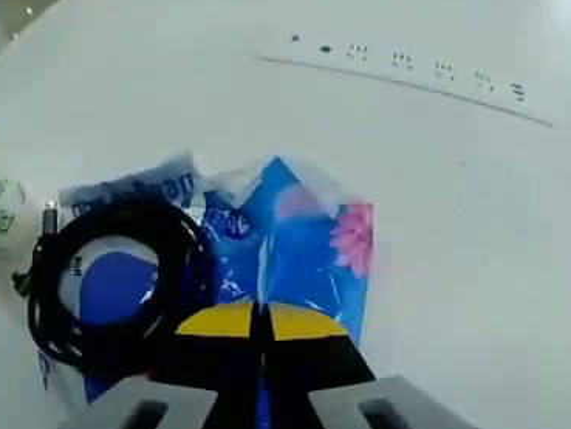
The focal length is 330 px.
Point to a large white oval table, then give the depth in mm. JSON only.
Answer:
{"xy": [533, 216], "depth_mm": 189}

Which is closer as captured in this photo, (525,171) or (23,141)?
(525,171)

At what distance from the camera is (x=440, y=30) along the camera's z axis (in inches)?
11.49

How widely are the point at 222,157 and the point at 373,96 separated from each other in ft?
0.424

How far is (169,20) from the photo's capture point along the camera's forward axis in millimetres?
313

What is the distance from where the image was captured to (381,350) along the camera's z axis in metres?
0.159

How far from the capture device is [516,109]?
236mm

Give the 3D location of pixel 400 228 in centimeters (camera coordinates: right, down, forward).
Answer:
(7.0, 1.0, 19.2)

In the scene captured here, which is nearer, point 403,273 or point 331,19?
point 403,273

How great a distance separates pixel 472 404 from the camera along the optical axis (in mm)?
139

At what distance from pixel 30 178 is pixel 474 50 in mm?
450

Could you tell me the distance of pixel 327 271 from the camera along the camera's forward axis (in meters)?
0.148

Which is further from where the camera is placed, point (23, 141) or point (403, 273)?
point (23, 141)

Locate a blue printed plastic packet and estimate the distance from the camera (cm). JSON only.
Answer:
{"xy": [294, 245], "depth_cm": 14.9}

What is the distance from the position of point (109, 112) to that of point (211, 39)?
0.416ft

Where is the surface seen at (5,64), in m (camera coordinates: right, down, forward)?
(-0.409, -0.201, 0.307)

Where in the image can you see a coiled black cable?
(119,277)

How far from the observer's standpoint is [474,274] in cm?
17.5

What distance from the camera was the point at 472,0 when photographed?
1.103ft

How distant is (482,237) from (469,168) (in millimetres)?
55
